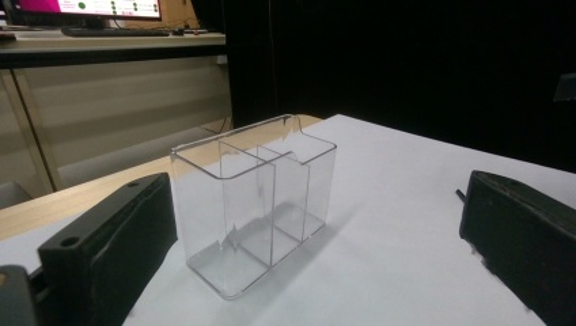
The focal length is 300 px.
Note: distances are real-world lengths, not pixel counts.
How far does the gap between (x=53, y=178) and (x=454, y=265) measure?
1.481 metres

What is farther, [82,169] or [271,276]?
[82,169]

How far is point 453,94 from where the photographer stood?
778 mm

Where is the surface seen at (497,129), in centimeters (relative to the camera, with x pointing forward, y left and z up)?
(72.5, -51.9, 8.3)

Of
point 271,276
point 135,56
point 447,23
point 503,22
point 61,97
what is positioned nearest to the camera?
point 271,276

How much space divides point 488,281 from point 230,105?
172.9cm

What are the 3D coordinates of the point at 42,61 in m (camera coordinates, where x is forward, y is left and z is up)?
(0.809, 0.679, 0.281)

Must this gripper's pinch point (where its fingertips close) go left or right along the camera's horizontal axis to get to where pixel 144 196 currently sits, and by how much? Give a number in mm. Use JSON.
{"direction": "left", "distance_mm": 45}

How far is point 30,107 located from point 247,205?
132.9 centimetres

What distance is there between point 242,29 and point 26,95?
83.5cm

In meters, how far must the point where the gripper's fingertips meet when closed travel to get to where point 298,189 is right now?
0.116

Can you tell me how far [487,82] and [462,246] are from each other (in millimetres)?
611

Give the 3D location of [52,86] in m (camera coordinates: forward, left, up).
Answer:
(1.137, 0.918, 0.300)

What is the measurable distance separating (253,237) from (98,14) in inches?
64.53

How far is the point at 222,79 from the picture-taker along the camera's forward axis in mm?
1720

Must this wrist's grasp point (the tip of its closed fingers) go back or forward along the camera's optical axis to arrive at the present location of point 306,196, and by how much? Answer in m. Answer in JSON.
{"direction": "forward", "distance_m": 0.129}

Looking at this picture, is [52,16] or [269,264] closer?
[269,264]

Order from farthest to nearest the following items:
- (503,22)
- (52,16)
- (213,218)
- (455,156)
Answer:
(52,16)
(503,22)
(455,156)
(213,218)

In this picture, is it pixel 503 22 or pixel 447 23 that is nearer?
pixel 503 22

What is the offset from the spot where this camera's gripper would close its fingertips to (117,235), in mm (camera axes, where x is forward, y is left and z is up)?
(-53, 45, -8)

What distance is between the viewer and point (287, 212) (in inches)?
8.97

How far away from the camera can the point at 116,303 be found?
61 mm

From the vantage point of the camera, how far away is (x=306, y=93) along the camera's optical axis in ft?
3.936

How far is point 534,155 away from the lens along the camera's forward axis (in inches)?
26.96

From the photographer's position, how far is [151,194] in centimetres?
7.4

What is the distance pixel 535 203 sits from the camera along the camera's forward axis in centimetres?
6.2

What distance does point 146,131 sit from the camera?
1.483 metres
